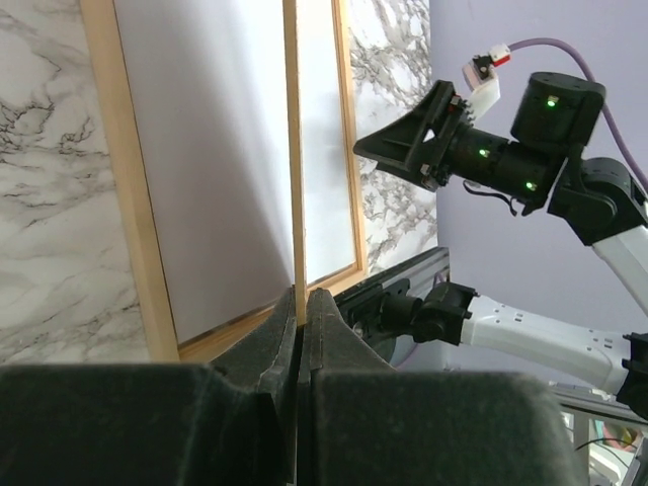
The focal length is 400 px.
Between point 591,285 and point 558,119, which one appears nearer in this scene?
point 558,119

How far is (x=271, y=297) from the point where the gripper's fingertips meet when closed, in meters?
0.318

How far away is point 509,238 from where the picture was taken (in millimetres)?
818

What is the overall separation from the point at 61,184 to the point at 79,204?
1.8cm

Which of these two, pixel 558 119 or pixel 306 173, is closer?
pixel 558 119

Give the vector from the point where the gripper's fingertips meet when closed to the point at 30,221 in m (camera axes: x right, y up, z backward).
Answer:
(-0.196, 0.037, -0.118)

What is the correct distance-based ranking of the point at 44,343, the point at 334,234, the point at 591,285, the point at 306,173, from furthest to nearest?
the point at 591,285 > the point at 334,234 > the point at 306,173 > the point at 44,343

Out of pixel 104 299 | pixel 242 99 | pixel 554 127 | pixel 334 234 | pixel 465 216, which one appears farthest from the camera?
pixel 465 216

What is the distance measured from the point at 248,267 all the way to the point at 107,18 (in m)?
0.249

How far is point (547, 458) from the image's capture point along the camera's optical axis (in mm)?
29

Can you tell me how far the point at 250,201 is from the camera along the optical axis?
0.427m

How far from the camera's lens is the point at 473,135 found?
0.424m

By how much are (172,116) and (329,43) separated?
10.90 inches

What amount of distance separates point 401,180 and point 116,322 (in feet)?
1.754

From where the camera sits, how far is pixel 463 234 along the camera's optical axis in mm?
871

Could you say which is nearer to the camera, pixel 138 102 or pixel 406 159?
pixel 138 102

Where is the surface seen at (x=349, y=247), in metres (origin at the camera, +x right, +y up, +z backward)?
(0.034, 0.000, -0.588)

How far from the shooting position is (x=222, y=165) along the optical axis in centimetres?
39.5

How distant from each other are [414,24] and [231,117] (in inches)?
20.39

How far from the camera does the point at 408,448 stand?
2.9cm

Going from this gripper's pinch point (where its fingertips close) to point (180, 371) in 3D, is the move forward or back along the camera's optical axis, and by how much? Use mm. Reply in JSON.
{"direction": "back", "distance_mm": 116}

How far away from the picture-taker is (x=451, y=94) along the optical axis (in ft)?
1.397

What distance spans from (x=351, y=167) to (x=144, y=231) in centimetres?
32.6

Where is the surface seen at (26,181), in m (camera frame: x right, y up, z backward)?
(-0.202, 0.045, -0.265)

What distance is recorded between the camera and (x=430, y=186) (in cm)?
48.4

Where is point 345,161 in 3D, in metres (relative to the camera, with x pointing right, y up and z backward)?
(0.027, 0.124, -0.570)

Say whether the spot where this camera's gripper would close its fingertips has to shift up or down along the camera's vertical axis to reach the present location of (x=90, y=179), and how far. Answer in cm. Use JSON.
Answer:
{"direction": "up", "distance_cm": 7.0}
